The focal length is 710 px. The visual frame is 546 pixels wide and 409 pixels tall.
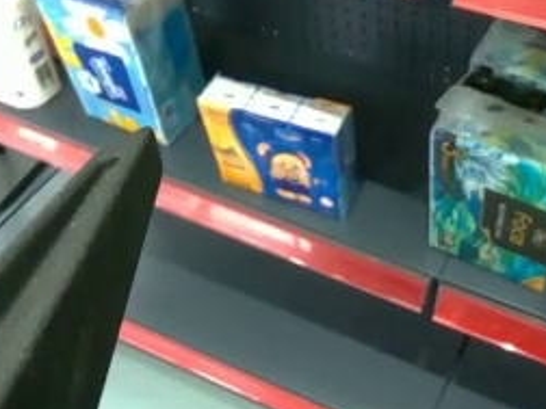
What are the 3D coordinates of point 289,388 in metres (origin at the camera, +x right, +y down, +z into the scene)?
(0.026, 0.267, 1.041)

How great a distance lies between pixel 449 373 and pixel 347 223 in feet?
1.211

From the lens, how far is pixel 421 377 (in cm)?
101.8

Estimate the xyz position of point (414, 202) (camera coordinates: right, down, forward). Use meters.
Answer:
(0.160, -0.001, 0.785)

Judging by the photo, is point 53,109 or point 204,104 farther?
point 53,109

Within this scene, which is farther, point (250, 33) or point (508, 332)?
point (250, 33)

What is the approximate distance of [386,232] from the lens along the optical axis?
76.5cm

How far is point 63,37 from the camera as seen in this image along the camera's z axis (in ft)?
2.755

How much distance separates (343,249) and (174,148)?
0.252 metres

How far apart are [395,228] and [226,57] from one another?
14.12 inches

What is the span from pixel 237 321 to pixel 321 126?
510 mm

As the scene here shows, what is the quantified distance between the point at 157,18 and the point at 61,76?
24.6cm

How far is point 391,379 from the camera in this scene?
1023 mm

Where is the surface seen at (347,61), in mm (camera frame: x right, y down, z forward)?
(100, -190, 938)

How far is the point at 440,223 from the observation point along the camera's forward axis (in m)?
0.703

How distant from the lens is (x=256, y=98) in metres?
0.726

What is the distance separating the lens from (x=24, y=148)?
0.965 metres

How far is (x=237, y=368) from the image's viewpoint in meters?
1.072

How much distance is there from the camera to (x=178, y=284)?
3.843 feet

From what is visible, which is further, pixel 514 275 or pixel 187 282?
pixel 187 282

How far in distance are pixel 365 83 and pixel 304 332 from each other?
40.0 centimetres

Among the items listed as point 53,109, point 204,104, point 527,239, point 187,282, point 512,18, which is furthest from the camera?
point 187,282

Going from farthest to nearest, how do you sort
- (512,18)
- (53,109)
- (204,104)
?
1. (53,109)
2. (204,104)
3. (512,18)
